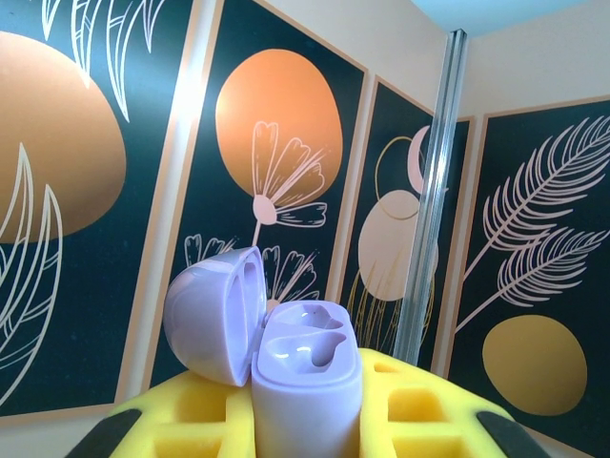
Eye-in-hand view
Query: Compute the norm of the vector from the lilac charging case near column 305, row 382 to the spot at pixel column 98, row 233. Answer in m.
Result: They're about 0.482m apart.
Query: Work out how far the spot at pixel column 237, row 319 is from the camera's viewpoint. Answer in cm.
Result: 7.5cm or so.
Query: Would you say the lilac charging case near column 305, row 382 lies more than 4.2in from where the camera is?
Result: No
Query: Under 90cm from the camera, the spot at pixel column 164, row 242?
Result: Yes
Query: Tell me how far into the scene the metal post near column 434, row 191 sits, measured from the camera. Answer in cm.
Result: The depth is 88.9cm.
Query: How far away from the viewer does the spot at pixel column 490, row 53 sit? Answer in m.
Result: 0.855m, roughly.
